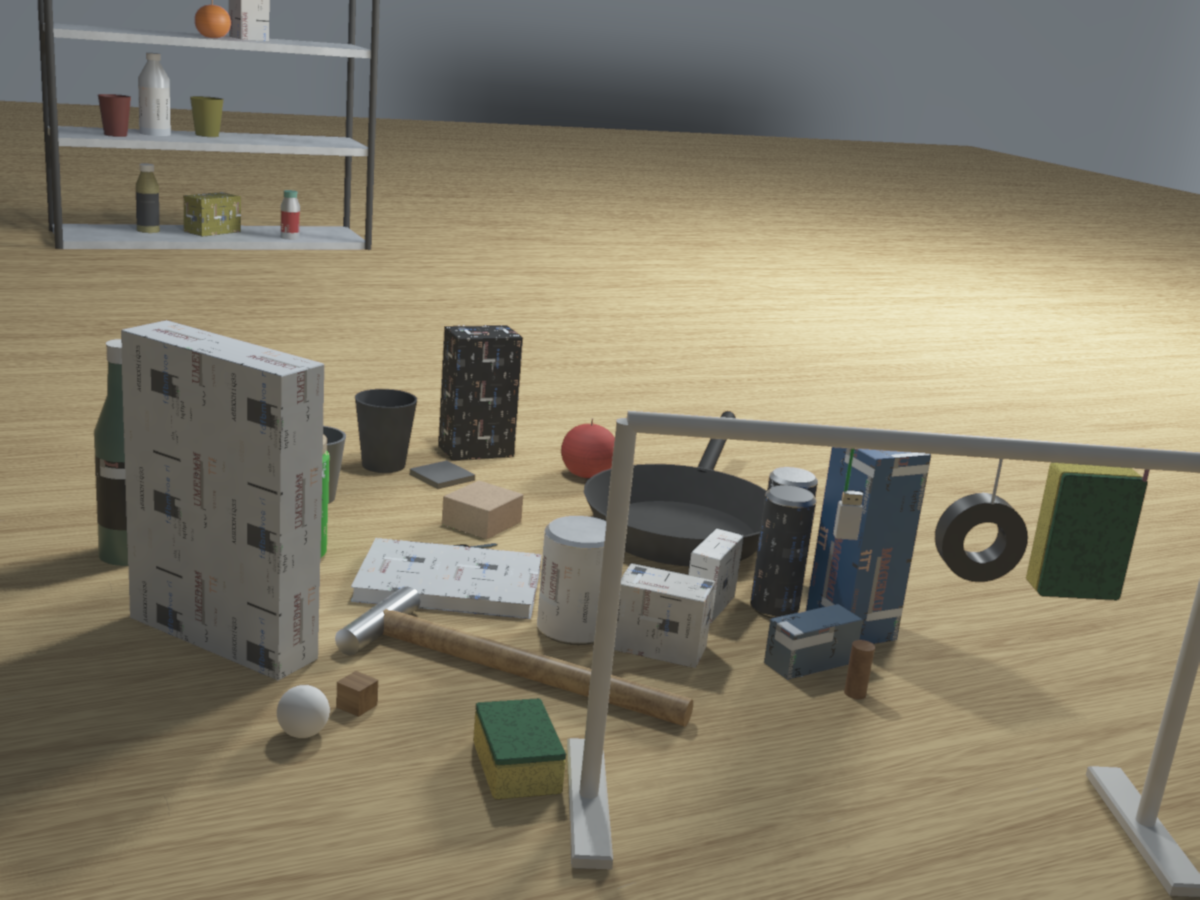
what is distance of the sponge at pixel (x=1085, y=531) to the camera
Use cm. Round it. 97 cm
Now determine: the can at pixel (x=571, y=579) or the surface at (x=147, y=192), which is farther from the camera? the surface at (x=147, y=192)
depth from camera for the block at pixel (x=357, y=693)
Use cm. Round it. 111 cm
